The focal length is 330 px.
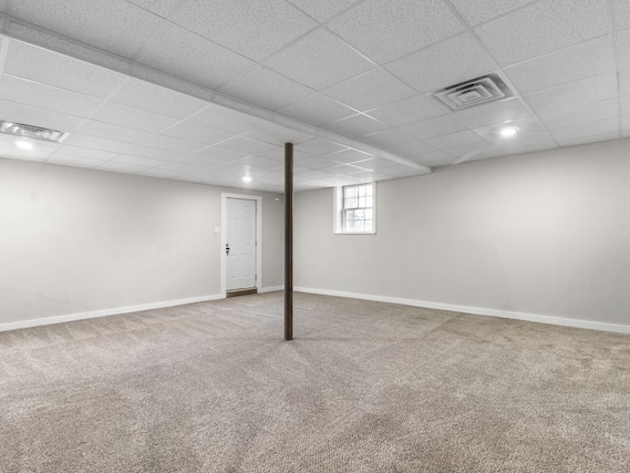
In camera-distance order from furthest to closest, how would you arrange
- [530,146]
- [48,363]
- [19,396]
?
[530,146] → [48,363] → [19,396]

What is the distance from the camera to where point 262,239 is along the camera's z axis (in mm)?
8412

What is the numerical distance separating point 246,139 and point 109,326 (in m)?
3.56

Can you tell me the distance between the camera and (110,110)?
329cm

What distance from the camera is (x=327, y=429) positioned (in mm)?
2202

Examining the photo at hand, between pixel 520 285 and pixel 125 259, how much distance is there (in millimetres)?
6829

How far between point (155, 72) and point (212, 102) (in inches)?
20.2

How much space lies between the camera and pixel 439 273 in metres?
6.16

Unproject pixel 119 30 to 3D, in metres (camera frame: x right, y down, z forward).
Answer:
(-1.29, -1.36, 2.20)

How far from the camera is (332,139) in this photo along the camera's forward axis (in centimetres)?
424

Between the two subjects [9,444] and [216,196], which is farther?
[216,196]

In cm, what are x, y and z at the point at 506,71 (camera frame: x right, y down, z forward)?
(158, -136, 271)

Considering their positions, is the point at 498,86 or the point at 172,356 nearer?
the point at 498,86

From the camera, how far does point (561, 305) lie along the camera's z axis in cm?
489

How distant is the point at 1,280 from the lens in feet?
16.2

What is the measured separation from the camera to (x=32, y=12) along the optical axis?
203 cm

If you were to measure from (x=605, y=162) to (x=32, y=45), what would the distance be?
638 cm

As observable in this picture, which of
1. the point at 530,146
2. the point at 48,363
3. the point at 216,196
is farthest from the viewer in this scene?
the point at 216,196

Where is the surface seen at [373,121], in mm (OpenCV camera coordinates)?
(683, -1335, 3836)

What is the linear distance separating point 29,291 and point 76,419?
12.6 ft

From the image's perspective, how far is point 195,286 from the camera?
711 centimetres

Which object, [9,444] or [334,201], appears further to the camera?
[334,201]

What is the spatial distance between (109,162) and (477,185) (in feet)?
20.1
